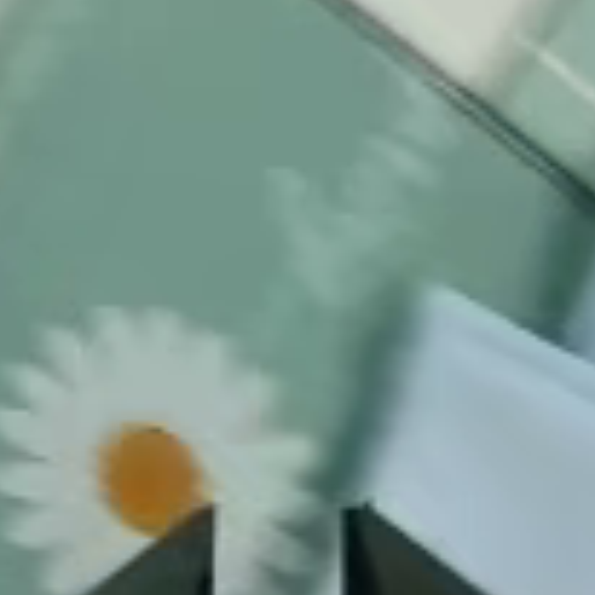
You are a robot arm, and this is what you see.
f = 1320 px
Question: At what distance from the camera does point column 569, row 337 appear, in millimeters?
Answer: 469 millimeters

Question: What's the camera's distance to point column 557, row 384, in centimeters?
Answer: 46.6 centimeters

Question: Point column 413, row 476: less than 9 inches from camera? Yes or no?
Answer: no

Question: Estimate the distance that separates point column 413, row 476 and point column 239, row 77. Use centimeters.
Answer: 15.7 centimeters

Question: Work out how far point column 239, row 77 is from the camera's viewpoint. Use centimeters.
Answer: 48.2 centimeters

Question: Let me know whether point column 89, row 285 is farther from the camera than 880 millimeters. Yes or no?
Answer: no

